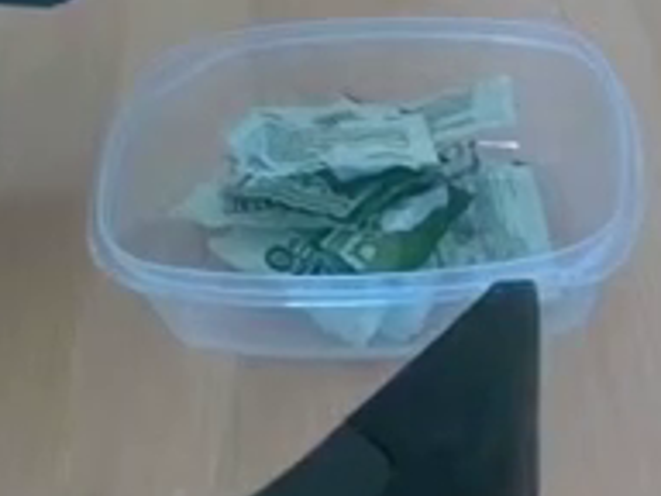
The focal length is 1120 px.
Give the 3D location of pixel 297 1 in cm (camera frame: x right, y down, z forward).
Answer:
(-1.1, -9.2, 42.2)

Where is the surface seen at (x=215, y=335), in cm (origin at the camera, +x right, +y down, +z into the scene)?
(-3.0, 2.4, 31.9)

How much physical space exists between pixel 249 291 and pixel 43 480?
76mm

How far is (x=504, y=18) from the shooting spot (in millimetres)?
400

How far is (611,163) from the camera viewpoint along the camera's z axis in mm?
317

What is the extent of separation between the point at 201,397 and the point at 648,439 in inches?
4.79

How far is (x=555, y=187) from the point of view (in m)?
0.33

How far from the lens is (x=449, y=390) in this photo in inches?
3.17

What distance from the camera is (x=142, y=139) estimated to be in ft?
1.10

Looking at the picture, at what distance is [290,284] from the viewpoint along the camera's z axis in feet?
0.94

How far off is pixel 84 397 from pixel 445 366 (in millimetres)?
253

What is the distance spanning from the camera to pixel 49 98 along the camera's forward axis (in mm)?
406

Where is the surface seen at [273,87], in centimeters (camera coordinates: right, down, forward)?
(-1.6, -5.0, 35.3)

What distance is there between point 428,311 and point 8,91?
0.19 m

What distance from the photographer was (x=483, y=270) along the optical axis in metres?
0.28

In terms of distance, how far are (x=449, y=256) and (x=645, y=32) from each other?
5.18 inches

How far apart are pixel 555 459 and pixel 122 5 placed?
0.809 feet

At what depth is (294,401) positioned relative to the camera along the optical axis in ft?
1.03
